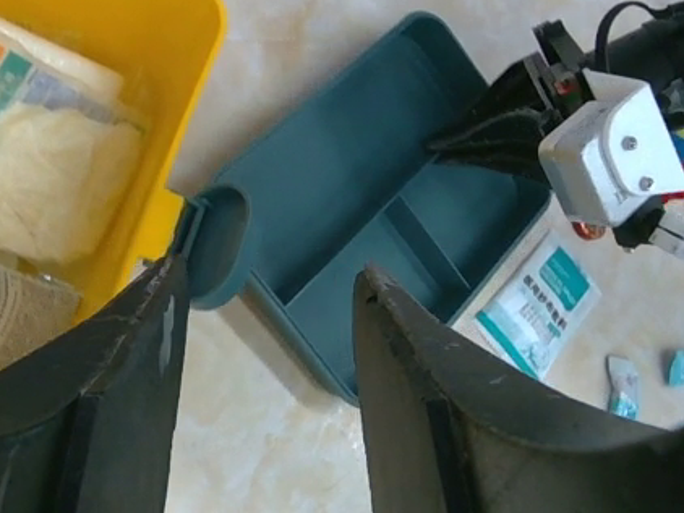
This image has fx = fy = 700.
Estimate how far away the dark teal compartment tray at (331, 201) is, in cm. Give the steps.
Physical size ≈ 15.9 cm
Opposite edges: (282, 122), (453, 316)
Apparent size = √((453 - 282)² + (316 - 122)²) = 259 px
Depth = focal length × physical size / apparent size = 700 × 15.9 / 259 = 43.0 cm
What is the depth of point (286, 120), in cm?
41.8
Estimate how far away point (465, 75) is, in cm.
47.3
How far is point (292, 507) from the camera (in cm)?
37.3
